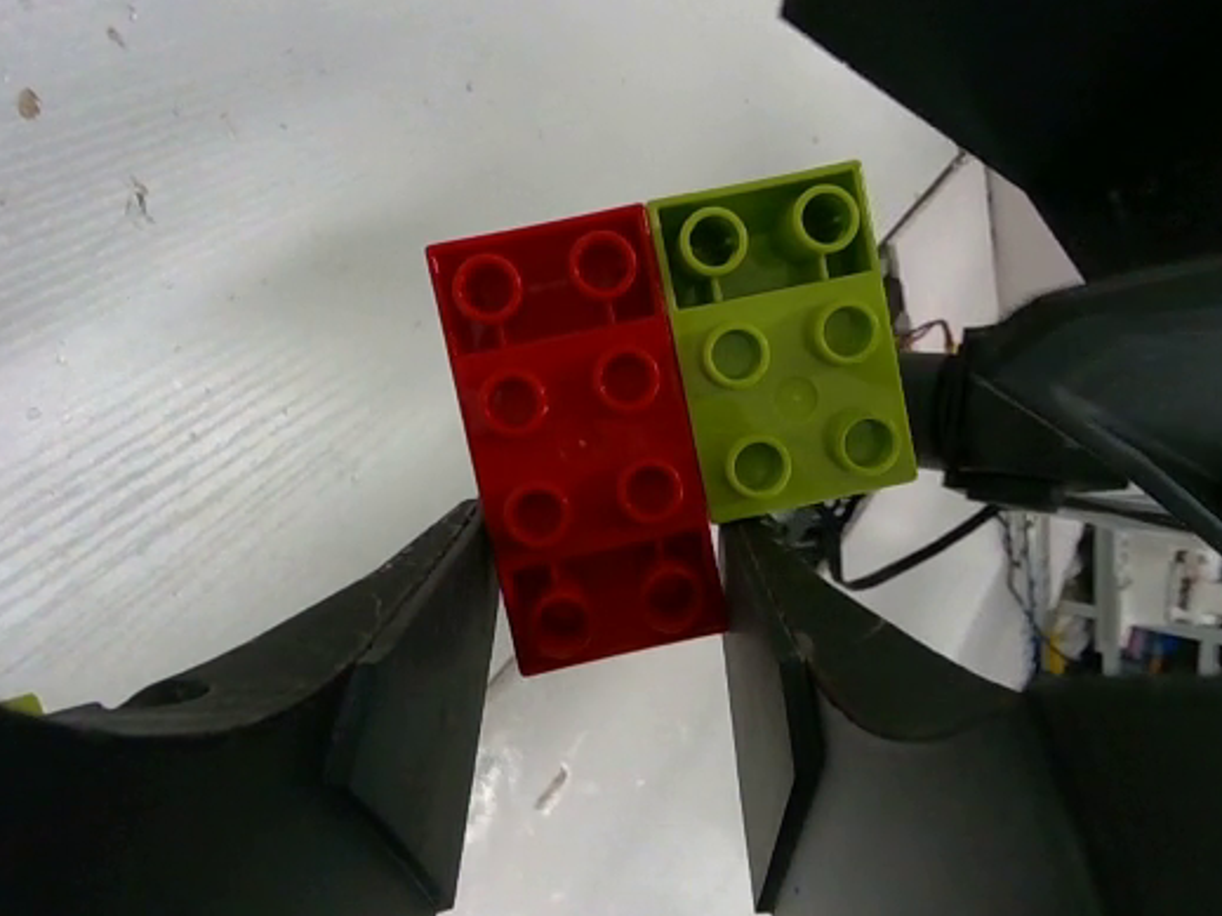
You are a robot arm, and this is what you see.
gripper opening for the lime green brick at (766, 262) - 31 millimeters
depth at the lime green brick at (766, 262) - 137 millimeters
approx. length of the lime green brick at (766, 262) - 47 millimeters
